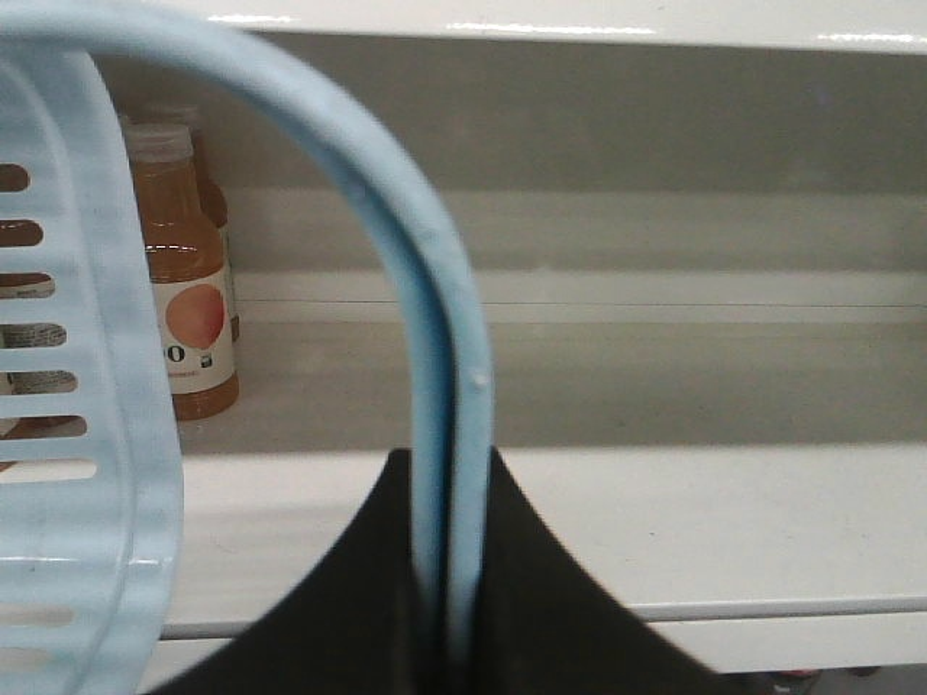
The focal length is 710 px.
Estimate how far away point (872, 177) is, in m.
0.620
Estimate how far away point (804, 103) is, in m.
0.588
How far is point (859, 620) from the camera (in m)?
0.366
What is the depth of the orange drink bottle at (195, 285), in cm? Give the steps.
Actual span ≈ 18.5 cm
Endpoints: (166, 125), (218, 412)
Span in the image = √((218 - 166)² + (412 - 125)²) = 292 px
Depth = focal length × actual span / span in the image = 710 × 18.5 / 292 = 45.0 cm
